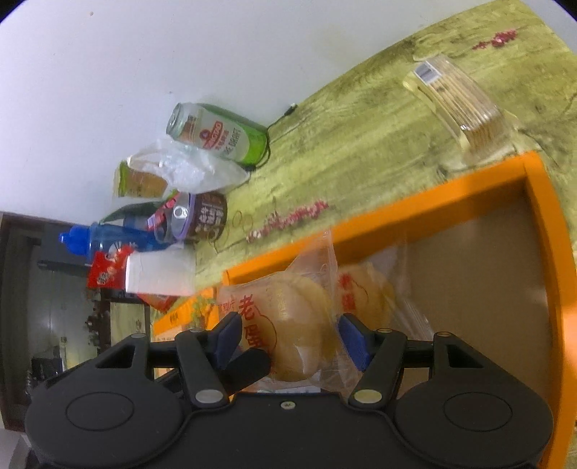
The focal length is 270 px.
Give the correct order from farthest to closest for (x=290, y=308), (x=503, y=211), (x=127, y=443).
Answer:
(x=503, y=211) > (x=290, y=308) > (x=127, y=443)

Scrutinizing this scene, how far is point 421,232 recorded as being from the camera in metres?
0.21

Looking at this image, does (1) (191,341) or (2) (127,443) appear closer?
(2) (127,443)

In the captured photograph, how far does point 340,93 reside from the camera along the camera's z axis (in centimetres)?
32.8

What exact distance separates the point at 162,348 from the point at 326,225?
26.1cm

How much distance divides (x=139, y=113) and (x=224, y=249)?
0.973 ft

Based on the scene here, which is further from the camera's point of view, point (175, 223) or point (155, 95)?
point (175, 223)

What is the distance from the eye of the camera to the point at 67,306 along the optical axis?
11.366 feet

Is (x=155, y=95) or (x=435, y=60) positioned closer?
(x=435, y=60)

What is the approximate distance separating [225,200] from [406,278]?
396mm

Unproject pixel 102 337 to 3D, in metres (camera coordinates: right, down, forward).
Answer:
(-3.136, 1.388, 3.628)

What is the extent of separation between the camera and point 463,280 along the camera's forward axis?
0.632 ft

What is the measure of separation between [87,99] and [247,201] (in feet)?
1.14

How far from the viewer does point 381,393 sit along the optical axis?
5.8cm

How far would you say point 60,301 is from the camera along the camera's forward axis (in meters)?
3.41

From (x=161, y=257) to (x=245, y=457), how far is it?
0.58 m

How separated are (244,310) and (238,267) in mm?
213

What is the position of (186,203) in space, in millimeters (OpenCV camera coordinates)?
(-190, -95, 472)

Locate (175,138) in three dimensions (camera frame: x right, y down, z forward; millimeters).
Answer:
(-172, -175, 356)

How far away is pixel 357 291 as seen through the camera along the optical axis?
22.5cm

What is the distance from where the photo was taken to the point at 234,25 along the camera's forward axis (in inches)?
9.38

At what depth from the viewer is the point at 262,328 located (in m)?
0.14

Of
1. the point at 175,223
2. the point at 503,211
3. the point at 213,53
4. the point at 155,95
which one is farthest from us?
the point at 175,223
